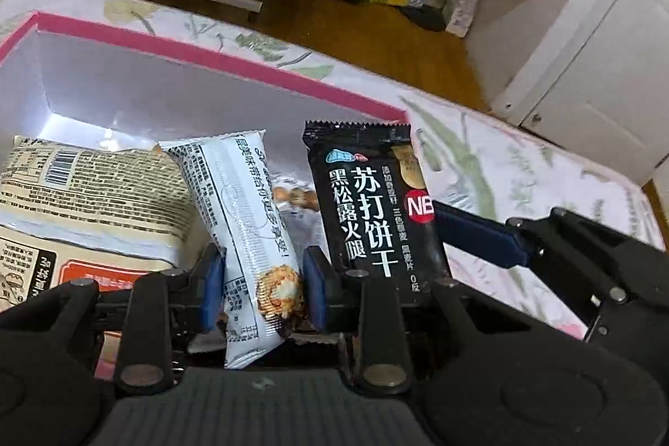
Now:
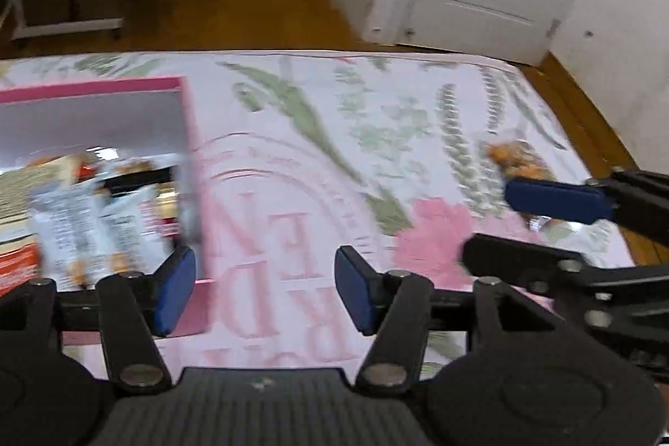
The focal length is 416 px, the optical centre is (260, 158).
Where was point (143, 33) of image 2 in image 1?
[280, 26]
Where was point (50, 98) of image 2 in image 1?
[228, 72]
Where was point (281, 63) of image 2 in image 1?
[461, 122]
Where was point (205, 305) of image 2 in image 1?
hidden
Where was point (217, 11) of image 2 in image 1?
[359, 30]
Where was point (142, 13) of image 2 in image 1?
[283, 5]
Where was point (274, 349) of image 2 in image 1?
out of view
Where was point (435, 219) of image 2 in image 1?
hidden
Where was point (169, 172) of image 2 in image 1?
hidden
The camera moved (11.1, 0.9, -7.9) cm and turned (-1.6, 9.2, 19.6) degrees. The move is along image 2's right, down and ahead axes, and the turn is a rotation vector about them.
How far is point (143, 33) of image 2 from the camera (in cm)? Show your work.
Same point in image 1: (280, 26)
Lens distortion: too large to triangulate
Depth by eye ≈ 135.1 cm
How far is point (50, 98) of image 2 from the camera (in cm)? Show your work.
Same point in image 1: (228, 72)
Lens distortion: too large to triangulate
Depth by eye ≈ 35.1 cm
